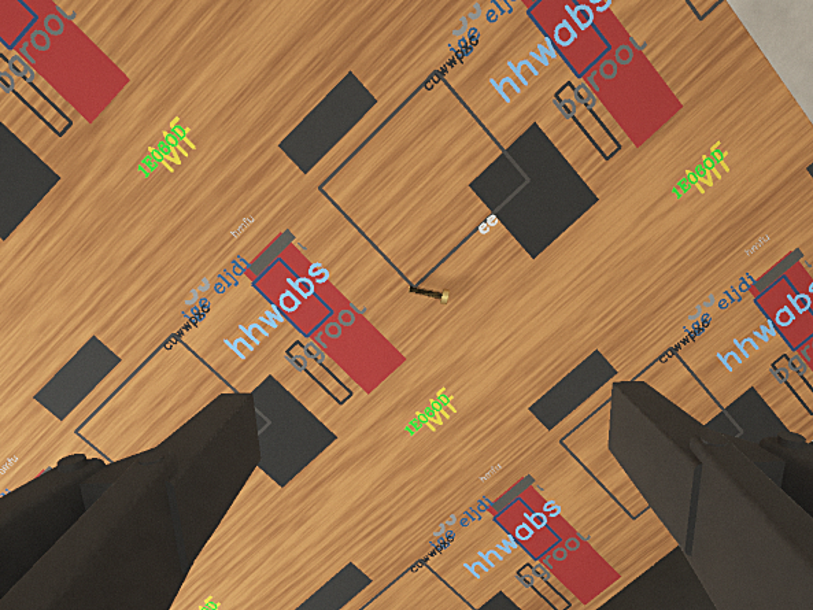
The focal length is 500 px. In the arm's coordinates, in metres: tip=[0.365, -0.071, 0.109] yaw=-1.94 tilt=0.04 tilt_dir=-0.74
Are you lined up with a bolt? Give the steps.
Bolt: at (431, 294)
Where the gripper would land: (428, 332)
Error right in the picture ≈ 0.002 m
Error up in the picture ≈ 0.020 m
Picture right, in the arm's axes = (cos(yaw), sin(yaw)) = (cos(-1.94), sin(-1.94)) = (-0.361, -0.933)
Picture up, in the arm's axes = (-sin(yaw), cos(yaw)) = (0.933, -0.361)
Move = error right × picture right + error up × picture up = 0.002 × (-0.361, -0.933) + 0.020 × (0.933, -0.361) = (0.018, -0.009) m
Target = tip + move = (0.365, -0.071) + (0.018, -0.009) = (0.383, -0.080) m
Length of the move = √(0.018² + (-0.009)²) = 0.02012 m
Lined up (within 0.02 m)? 0.02012 ≥ 0.02, so no
